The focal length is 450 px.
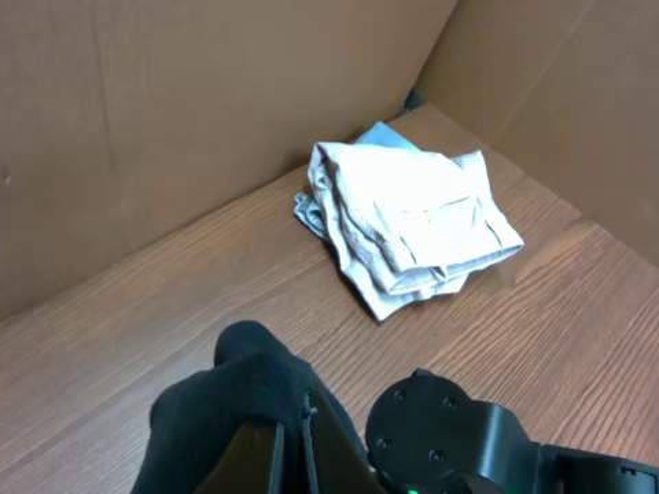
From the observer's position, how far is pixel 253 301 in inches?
23.78

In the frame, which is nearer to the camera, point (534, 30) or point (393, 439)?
point (393, 439)

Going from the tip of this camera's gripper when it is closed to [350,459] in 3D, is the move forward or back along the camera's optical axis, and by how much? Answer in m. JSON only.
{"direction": "back", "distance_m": 0.032}

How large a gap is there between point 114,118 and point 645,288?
0.844 meters

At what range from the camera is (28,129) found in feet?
1.169

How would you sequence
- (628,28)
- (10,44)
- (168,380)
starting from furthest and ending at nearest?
(628,28), (168,380), (10,44)

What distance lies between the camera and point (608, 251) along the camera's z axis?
32.06 inches

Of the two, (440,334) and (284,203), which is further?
(284,203)

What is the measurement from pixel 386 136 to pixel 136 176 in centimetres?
46.7

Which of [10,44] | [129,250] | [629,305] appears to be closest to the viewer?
[10,44]

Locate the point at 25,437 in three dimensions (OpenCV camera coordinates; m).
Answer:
(-0.324, 0.203, 0.448)

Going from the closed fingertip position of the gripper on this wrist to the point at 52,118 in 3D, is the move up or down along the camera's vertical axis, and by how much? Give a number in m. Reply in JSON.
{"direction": "up", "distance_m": 0.144}

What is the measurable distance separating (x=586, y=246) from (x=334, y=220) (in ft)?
1.563

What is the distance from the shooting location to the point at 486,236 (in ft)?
2.091

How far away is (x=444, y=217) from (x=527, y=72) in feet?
1.135

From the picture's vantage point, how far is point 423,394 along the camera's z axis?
0.765 feet

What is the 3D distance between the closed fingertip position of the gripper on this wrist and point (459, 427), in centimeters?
14.5

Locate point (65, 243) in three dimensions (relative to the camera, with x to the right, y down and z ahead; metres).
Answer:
(-0.306, -0.004, 0.493)

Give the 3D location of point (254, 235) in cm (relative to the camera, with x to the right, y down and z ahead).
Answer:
(-11.4, -1.8, 67.0)

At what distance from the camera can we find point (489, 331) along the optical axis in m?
0.658

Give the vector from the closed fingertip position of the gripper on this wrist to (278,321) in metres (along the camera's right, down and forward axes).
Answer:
(-0.062, 0.066, 0.499)

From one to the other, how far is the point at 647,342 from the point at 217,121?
0.709 m

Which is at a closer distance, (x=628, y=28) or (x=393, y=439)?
(x=393, y=439)

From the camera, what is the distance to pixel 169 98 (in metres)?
0.448

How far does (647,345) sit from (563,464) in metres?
0.576

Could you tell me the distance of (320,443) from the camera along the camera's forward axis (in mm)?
67

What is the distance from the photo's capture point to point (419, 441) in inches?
8.49
